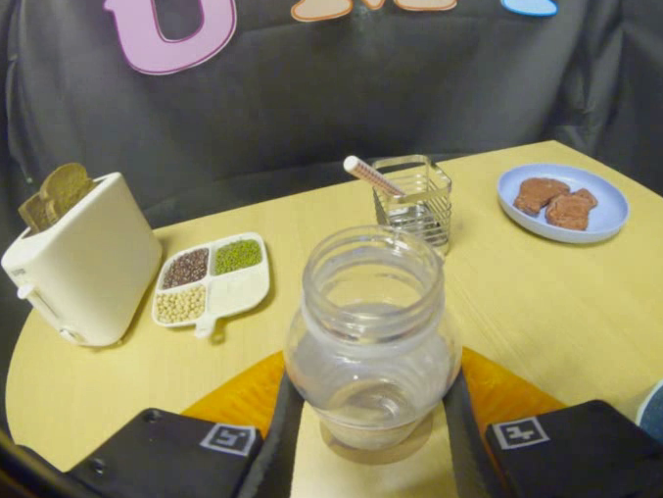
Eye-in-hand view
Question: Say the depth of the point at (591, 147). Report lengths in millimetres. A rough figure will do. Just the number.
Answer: 747

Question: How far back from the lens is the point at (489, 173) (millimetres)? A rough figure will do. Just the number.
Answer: 503

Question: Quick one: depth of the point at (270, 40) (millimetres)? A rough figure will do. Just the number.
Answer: 452

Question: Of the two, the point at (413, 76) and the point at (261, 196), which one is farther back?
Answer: point at (261, 196)

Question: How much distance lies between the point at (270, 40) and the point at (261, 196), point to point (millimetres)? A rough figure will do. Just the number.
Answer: 365

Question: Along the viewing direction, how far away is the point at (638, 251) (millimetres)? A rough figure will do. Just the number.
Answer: 299

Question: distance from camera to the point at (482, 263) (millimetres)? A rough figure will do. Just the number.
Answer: 336

